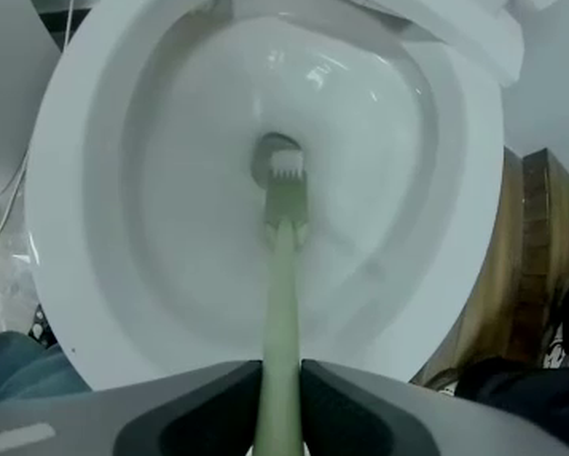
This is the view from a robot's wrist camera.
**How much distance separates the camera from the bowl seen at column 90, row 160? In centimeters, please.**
Roughly 12.0 cm.

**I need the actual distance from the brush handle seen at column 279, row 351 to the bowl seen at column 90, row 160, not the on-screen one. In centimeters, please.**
Roughly 15.5 cm.

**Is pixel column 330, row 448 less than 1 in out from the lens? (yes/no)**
No.

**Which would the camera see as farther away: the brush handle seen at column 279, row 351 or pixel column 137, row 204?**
Pixel column 137, row 204.

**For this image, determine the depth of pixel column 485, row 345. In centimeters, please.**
Roughly 49.1 cm.

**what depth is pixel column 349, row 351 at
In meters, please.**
Roughly 0.136 m.

